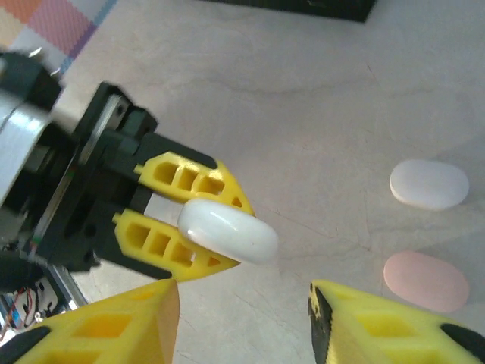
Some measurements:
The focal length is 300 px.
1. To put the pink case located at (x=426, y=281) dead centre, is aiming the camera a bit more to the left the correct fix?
No
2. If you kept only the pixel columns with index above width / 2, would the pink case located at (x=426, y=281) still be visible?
Yes
